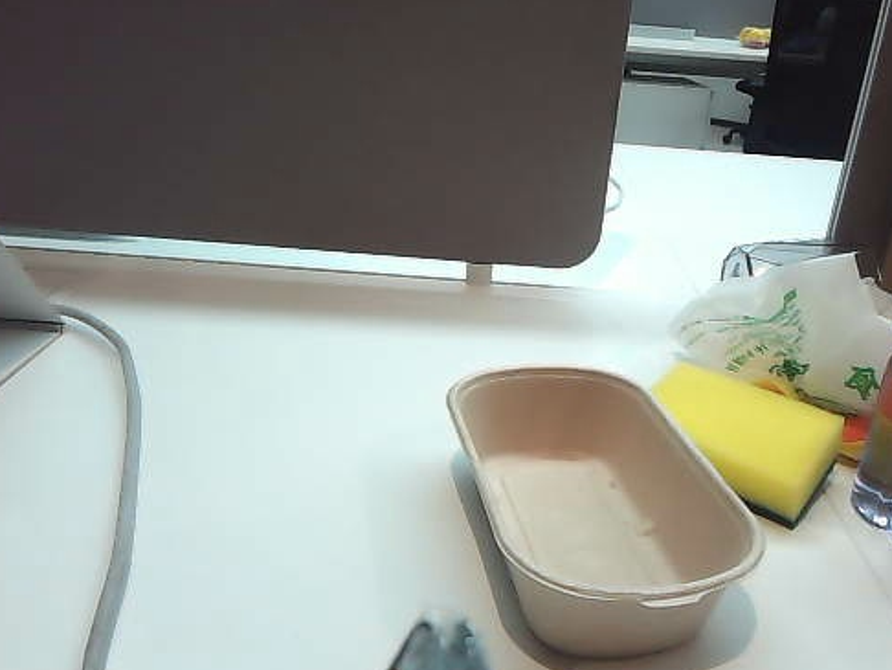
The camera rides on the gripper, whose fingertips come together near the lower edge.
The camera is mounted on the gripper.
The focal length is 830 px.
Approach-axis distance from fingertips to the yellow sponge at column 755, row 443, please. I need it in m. Approximately 0.284 m.
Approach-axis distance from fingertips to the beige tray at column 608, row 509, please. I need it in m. Approximately 0.252 m.
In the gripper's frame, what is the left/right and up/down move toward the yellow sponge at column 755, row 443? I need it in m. Right 0.131 m, down 0.210 m.
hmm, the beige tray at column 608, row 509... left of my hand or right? Right.
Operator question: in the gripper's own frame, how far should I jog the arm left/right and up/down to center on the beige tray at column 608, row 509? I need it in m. Right 0.052 m, down 0.229 m.
